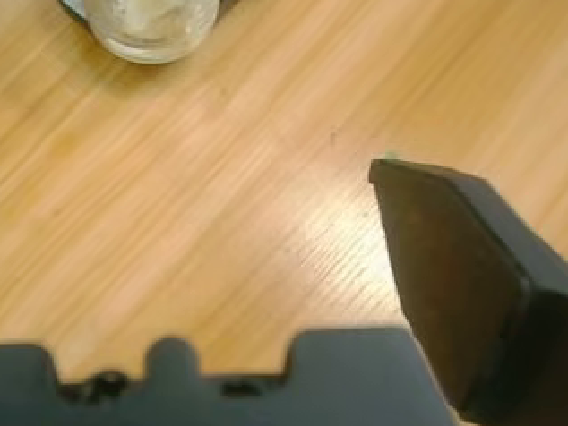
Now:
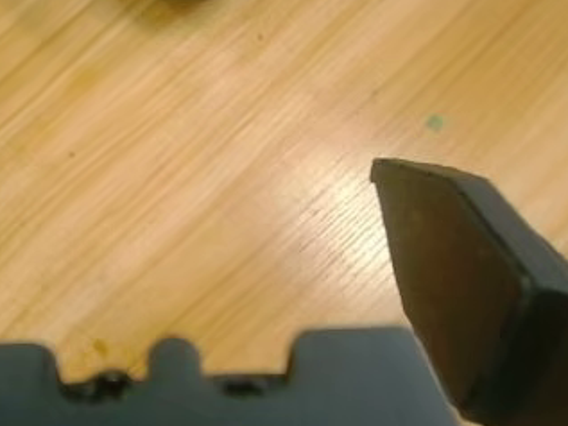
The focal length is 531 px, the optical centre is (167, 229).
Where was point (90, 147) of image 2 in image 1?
[74, 205]
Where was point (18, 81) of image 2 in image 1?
[4, 150]
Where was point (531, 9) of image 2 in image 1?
[472, 45]
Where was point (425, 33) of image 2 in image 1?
[376, 75]
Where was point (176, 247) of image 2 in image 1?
[161, 293]
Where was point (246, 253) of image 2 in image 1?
[227, 292]
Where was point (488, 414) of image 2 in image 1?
on the gripper
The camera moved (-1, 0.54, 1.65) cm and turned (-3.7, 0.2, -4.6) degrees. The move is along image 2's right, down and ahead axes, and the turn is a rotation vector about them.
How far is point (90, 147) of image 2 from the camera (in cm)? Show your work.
In image 1: (74, 205)
Lens distortion: small
With the camera's turn undone = (74, 205) rotated by (3.7, -0.2, 4.6) degrees = (75, 163)
Disparity in y = 163 - 147 = 16 px
Pixels from centre = 163 - 229 = -66 px
Depth = (focal length · move down - pixels from centre · move ahead) / disparity = (531 · 0.54 - (-66) · 1.65) / 16 = (286.74 - (-108.9)) / 16 = 395.64 / 16 = 24.7 cm
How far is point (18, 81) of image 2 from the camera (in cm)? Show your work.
In image 1: (4, 150)
Lens distortion: small
With the camera's turn undone = (4, 150) rotated by (3.7, -0.2, 4.6) degrees = (8, 101)
Disparity in y = 101 - 81 = 20 px
Pixels from centre = 101 - 229 = -128 px
Depth = (focal length · move down - pixels from centre · move ahead) / disparity = (531 · 0.54 - (-128) · 1.65) / 20 = (286.74 - (-211.2)) / 20 = 497.94 / 20 = 24.9 cm
